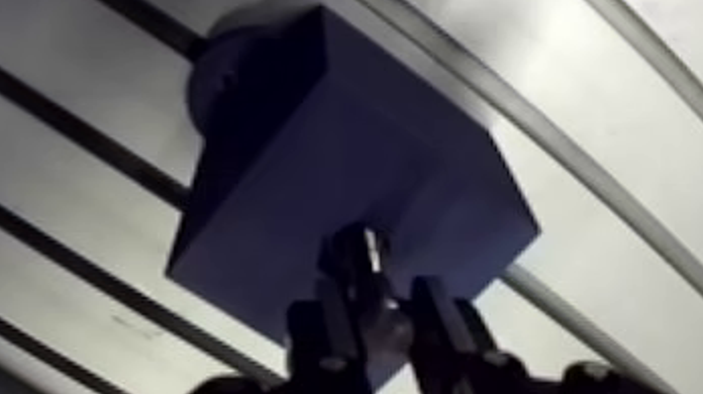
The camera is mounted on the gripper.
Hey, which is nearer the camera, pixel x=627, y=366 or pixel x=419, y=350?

pixel x=419, y=350

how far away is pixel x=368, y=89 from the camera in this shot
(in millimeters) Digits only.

198

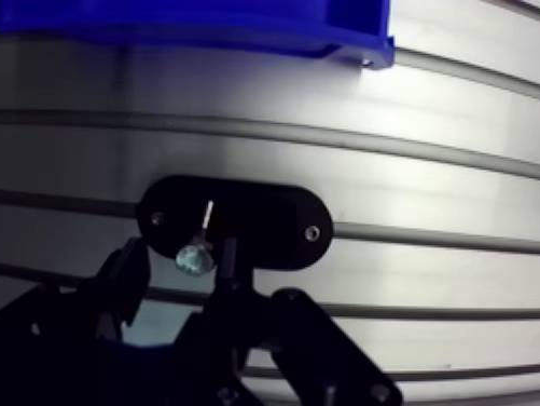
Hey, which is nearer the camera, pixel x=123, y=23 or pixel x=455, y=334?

pixel x=123, y=23

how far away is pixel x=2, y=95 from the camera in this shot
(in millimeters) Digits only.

203

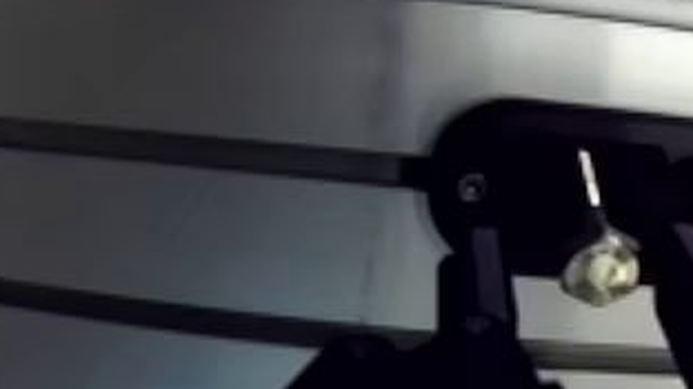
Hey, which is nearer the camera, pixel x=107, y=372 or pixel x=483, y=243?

pixel x=483, y=243

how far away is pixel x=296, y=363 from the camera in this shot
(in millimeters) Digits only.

243

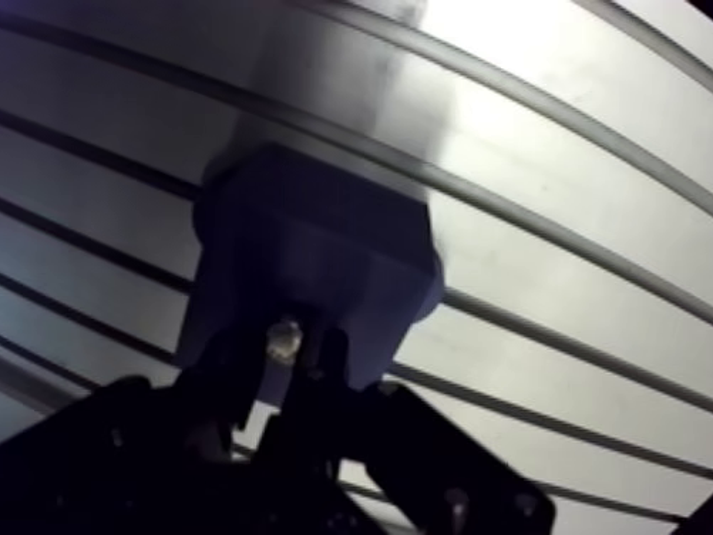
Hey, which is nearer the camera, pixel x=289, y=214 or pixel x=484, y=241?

pixel x=289, y=214

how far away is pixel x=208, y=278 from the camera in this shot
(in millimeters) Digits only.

181

